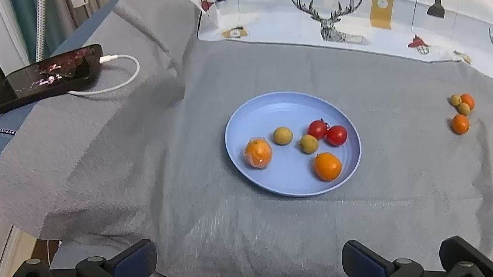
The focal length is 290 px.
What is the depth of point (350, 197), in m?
0.366
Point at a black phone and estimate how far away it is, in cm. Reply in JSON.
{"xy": [48, 76], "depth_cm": 26.3}
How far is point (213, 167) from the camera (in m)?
0.395
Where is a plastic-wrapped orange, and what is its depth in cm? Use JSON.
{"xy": [258, 153], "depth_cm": 36.6}
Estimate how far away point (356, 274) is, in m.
0.126
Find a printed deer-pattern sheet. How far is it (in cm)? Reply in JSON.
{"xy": [336, 13], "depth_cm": 63.3}
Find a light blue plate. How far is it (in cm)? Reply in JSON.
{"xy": [256, 109], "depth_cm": 44.1}
